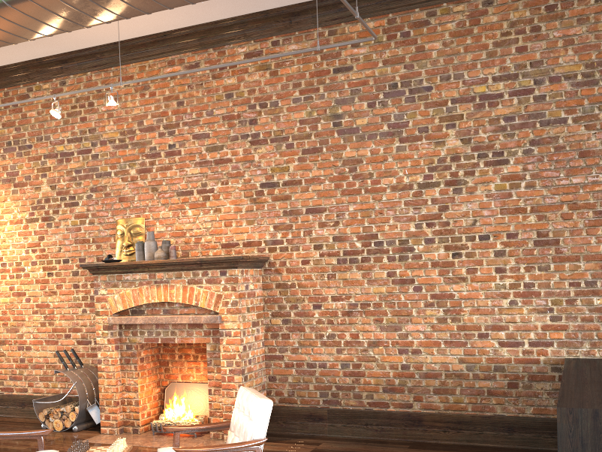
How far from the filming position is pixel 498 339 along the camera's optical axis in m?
6.16

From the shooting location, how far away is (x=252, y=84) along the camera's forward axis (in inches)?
288

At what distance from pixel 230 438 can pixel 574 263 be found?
342 cm

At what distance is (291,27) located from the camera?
23.4 feet

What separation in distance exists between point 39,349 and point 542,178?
623cm

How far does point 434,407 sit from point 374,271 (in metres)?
1.47

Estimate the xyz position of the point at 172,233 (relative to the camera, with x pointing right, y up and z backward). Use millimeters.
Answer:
(-1464, -85, -7614)

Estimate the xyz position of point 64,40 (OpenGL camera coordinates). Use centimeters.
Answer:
(-264, 204, -772)

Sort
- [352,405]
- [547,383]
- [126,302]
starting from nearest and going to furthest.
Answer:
[547,383]
[352,405]
[126,302]

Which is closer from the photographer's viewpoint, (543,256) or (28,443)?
(543,256)

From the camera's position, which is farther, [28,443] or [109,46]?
[109,46]

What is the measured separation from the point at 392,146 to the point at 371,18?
1.29 metres

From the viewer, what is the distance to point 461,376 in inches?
247

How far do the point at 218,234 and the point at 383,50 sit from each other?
101 inches

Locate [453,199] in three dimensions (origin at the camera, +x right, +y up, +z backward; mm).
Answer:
(1448, 248, -6416)

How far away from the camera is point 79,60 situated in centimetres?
815

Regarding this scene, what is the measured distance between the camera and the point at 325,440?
656 cm

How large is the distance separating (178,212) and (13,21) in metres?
2.84

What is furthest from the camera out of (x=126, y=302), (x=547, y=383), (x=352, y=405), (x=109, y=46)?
(x=109, y=46)

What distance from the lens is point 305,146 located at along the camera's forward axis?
704cm

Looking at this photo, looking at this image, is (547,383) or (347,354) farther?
(347,354)

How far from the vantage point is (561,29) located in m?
6.15

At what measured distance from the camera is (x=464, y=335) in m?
6.28
